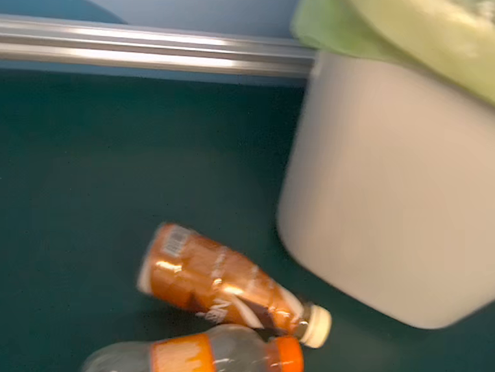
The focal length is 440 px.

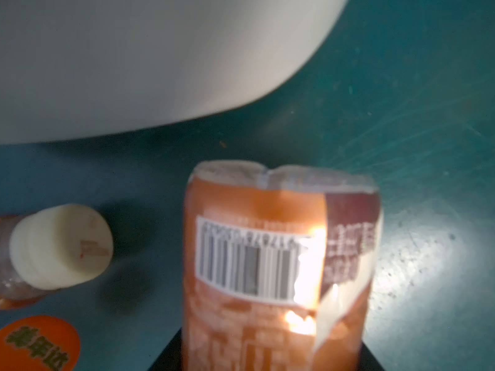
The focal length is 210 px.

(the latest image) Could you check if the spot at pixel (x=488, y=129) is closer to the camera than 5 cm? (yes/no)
No

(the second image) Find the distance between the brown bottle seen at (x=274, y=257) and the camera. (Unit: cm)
4.9

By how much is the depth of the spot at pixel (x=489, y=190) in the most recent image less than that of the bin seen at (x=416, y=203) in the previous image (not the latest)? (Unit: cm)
19.4

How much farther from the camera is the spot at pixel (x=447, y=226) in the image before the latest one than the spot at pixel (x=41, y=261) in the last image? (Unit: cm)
20.5

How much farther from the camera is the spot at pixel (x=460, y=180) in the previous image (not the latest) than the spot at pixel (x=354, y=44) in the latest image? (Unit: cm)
15.5

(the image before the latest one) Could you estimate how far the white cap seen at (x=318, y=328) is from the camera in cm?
36.6

